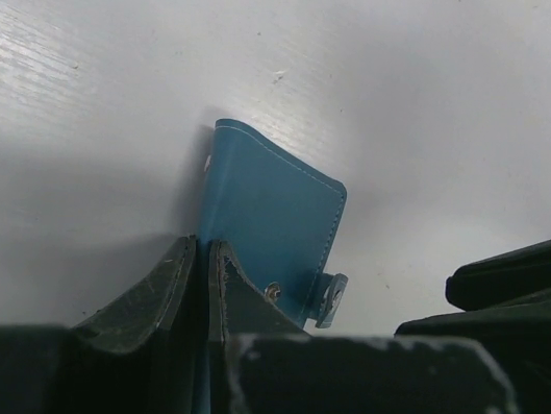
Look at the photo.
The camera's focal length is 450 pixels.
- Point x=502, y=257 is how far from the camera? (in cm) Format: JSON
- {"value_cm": 14.9}
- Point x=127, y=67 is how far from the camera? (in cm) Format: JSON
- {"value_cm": 14.5}
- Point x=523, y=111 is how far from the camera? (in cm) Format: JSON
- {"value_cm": 29.3}
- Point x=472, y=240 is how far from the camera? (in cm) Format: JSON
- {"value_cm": 28.3}
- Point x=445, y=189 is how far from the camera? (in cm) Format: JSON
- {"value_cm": 26.0}
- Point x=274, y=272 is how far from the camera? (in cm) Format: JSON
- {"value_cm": 17.9}
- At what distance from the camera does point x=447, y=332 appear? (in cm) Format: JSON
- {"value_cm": 12.1}
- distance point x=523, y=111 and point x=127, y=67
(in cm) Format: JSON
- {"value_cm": 24.9}
